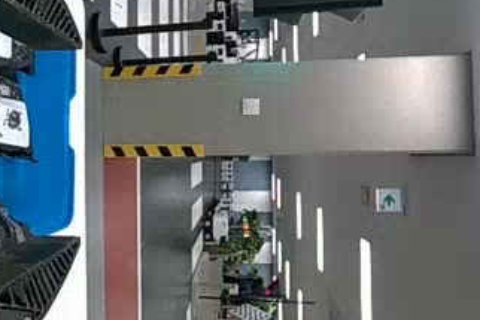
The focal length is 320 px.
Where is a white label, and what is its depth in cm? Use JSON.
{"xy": [9, 134], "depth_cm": 42.1}
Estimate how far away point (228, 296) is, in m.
7.148
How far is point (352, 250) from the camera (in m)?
4.340
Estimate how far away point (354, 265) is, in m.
4.309
